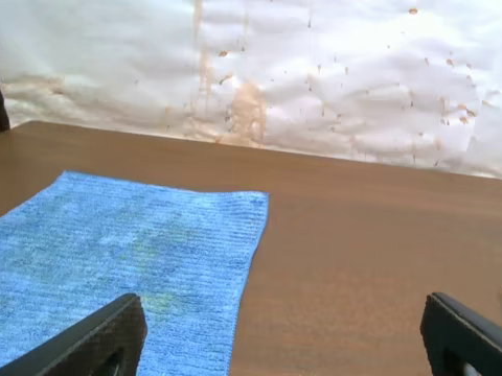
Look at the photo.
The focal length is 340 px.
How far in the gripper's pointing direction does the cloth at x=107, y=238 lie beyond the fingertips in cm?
22.2
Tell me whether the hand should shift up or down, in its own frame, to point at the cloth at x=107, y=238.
down
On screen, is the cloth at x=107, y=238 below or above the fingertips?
above
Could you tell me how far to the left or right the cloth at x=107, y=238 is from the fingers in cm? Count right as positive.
-19.9
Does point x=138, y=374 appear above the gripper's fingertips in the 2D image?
no
